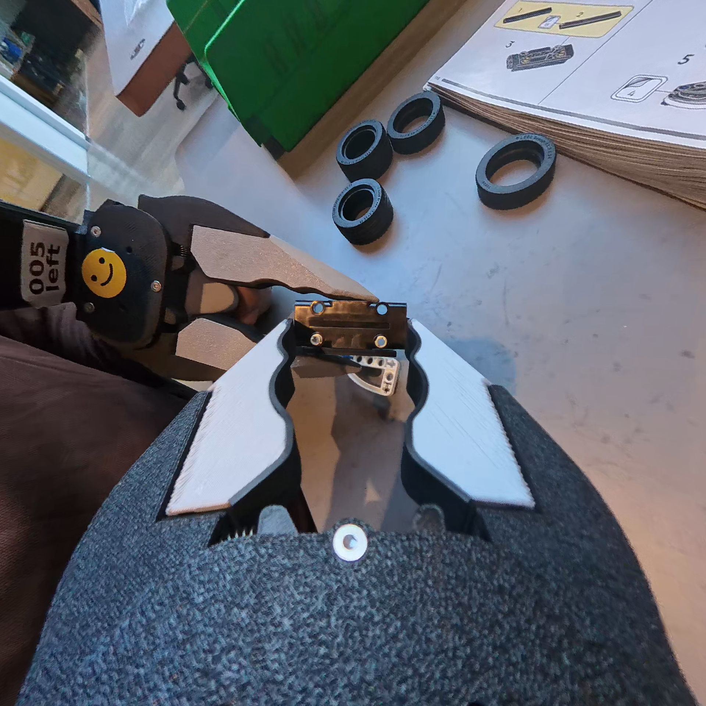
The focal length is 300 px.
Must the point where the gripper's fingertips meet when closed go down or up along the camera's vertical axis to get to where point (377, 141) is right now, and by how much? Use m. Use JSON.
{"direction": "up", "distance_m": 0.147}

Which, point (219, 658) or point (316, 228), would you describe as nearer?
point (219, 658)

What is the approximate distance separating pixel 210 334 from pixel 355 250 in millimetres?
132

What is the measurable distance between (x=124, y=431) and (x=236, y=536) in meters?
0.237

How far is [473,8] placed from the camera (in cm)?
24.4

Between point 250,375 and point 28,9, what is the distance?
23.279 ft

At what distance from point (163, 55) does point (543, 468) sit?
61.6 centimetres

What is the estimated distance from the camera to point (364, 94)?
11.11 inches

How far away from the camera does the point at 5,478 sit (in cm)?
17.1

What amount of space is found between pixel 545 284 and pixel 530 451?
12.7 cm

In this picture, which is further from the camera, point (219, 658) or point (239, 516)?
point (239, 516)

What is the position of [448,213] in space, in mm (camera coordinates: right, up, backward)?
(66, 97, -206)

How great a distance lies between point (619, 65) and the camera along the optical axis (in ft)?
0.517

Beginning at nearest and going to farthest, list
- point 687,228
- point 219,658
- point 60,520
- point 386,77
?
point 219,658 → point 687,228 → point 60,520 → point 386,77

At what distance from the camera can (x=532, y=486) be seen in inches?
2.56

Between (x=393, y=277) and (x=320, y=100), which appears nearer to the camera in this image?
(x=393, y=277)

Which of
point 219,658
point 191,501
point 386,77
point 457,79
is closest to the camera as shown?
point 219,658

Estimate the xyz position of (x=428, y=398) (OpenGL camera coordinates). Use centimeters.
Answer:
(2.3, -1.4, -8.9)

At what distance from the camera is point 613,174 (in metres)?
0.163

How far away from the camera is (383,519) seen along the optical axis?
0.172m

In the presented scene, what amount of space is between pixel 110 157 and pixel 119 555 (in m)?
4.490

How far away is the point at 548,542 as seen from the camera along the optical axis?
5.6cm

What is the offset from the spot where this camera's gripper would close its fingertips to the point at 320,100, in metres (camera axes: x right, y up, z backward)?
(-0.032, 0.234, -0.139)

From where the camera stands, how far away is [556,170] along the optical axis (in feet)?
0.583

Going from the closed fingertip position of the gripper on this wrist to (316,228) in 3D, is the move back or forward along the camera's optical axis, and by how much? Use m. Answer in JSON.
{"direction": "forward", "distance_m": 0.113}

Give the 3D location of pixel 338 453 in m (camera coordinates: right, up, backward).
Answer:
(-0.009, -0.067, -0.197)

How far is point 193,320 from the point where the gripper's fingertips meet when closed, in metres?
0.097
